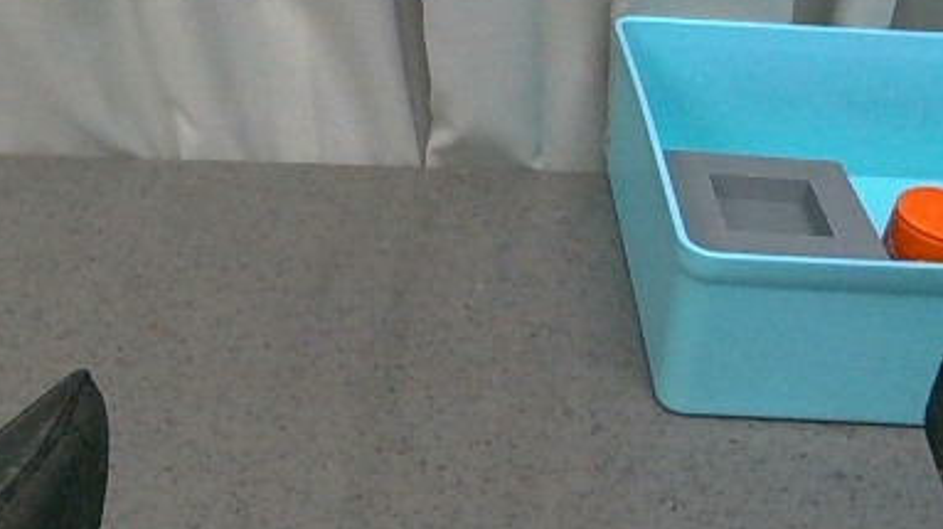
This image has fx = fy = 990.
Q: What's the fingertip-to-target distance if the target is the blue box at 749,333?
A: approx 35.3 cm
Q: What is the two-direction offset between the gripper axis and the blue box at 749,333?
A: right 13.7 cm, down 19.1 cm
